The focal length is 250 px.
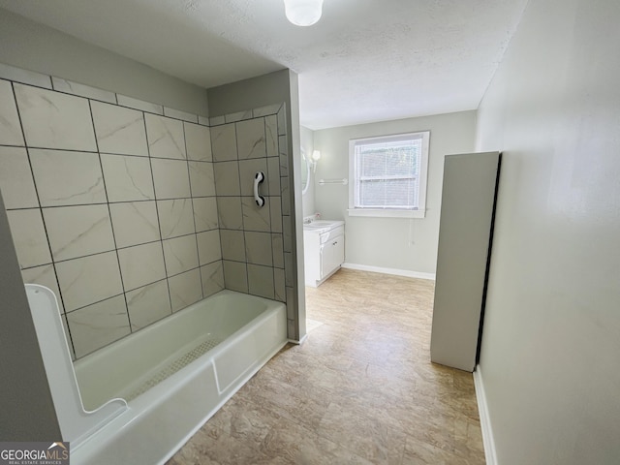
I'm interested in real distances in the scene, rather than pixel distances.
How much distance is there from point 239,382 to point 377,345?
3.73 feet

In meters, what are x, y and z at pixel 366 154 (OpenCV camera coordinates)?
(0.82, -1.13, 3.64)

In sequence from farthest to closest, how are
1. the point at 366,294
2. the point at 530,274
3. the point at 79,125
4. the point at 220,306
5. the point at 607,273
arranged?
the point at 366,294 → the point at 220,306 → the point at 79,125 → the point at 530,274 → the point at 607,273

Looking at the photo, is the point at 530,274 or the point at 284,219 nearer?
the point at 530,274

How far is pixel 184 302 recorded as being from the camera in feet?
6.89

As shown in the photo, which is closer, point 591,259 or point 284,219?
point 591,259

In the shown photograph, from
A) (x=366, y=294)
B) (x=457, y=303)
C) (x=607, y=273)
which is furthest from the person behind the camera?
(x=366, y=294)

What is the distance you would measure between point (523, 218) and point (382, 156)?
2.72m

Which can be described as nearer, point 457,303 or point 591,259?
point 591,259

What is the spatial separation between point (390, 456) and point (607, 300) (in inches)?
49.6

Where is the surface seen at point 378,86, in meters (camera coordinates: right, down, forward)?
(0.61, -1.29, 2.22)

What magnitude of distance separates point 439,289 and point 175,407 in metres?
1.77

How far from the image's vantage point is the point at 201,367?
4.78 ft

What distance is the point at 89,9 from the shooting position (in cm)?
118

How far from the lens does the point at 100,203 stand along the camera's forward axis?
154 cm

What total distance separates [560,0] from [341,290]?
2.89 metres

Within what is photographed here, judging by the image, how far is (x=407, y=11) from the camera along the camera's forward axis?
125cm

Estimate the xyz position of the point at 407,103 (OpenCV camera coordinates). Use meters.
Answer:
(1.05, -1.39, 2.70)

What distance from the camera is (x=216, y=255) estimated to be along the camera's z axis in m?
2.36

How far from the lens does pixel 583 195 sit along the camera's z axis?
0.62 m

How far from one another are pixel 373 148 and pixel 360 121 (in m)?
0.41

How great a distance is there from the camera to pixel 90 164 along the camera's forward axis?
1.48 meters

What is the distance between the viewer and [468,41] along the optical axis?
1.53 metres
